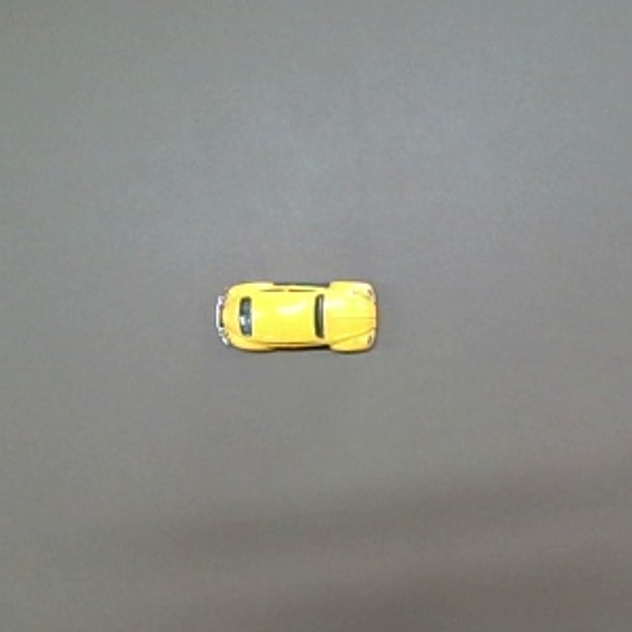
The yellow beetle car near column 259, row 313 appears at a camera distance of 54.7 centimetres.
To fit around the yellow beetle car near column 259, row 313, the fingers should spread 4.6 centimetres.
